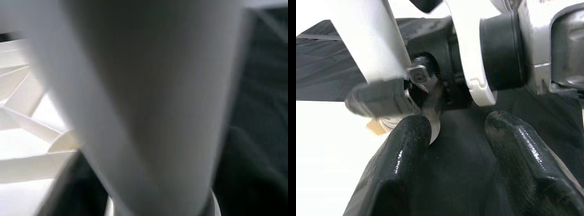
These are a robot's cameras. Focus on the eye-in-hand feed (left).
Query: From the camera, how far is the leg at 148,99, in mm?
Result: 57 mm.
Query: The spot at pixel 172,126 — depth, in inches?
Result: 2.4 in.
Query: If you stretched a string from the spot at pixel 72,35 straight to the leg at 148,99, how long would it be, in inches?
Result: 1.2 in.
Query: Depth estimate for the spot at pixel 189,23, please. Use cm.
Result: 6.0 cm.
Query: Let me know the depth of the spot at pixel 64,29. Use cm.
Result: 6.5 cm.
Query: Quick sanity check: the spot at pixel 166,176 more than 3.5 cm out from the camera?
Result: Yes.
